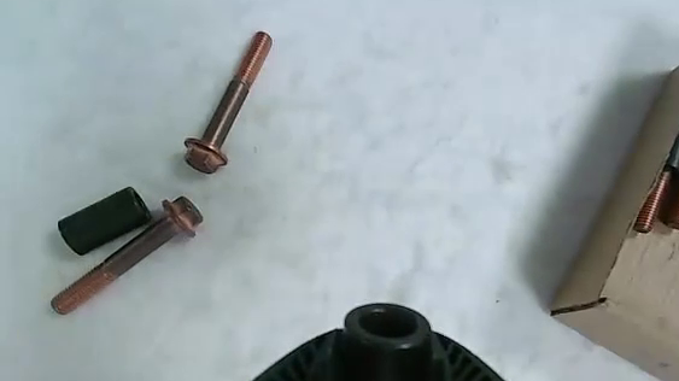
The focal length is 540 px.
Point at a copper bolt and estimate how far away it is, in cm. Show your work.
Position in the image: (183, 217)
Edge pixels: (62, 290), (196, 207)
Apparent size = sqrt((196 - 62)^2 + (290 - 207)^2) = 158 px
Actual size: about 6.8 cm
Distance = focal length * actual size / apparent size = 540 * 6.8 / 158 = 23.2 cm
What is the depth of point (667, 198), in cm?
26.2
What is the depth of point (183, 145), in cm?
26.1
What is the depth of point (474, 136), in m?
0.271
